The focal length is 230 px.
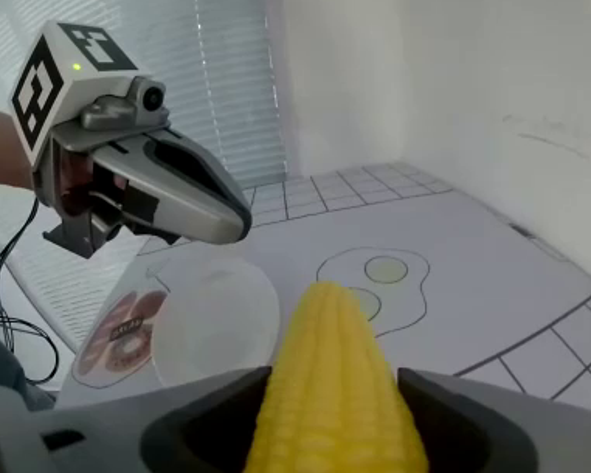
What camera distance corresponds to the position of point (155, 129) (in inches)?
6.66

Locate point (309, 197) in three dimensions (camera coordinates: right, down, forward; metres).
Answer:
(0.026, -0.075, 0.450)

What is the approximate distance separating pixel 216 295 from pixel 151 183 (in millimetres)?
148

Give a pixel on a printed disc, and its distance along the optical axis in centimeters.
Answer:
(121, 332), 22.9 centimeters

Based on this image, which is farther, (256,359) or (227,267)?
(227,267)

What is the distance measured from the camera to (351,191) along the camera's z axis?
44.4cm

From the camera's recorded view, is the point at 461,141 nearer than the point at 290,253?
No

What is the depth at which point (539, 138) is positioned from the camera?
7.59 inches

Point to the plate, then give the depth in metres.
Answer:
[219, 317], 0.218 metres

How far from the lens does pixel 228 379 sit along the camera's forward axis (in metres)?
0.082

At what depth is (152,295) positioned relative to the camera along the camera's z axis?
27.8 centimetres

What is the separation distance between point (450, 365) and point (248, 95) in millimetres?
603

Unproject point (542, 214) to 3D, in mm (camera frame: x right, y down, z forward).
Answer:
(318, -37, 206)

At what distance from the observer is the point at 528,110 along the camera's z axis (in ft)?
0.650

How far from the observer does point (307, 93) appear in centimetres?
49.1

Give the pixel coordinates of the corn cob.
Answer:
(332,425)

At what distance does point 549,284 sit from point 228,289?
1.130ft

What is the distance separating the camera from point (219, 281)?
25.7cm

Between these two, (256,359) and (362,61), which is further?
(362,61)

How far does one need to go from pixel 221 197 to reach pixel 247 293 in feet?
0.375
